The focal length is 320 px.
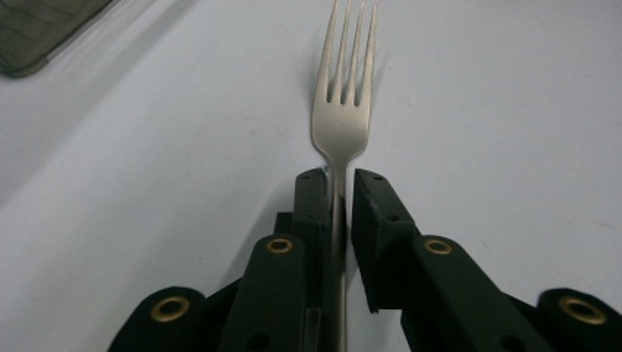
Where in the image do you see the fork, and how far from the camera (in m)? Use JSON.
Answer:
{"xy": [345, 123], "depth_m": 0.115}

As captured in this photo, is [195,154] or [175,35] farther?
[175,35]

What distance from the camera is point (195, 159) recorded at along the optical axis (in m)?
0.121

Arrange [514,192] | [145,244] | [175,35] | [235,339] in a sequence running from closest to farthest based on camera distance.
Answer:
[235,339], [145,244], [514,192], [175,35]

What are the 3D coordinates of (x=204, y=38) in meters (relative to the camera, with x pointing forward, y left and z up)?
(0.150, 0.050, 0.065)

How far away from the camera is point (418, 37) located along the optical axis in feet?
0.535

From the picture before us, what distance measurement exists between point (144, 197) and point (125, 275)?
27 millimetres

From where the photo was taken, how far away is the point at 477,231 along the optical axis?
11.7 centimetres

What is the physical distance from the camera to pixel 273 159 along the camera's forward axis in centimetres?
12.4

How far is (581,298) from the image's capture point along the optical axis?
0.183 feet

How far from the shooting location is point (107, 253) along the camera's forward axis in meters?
0.103

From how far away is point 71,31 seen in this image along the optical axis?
13.6cm

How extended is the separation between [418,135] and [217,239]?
91 mm

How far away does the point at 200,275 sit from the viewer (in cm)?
10.2

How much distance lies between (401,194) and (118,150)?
4.28 inches

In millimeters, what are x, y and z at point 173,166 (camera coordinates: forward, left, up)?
(119, 51, 4)

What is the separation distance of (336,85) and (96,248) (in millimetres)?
102

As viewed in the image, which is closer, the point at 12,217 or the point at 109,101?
the point at 12,217
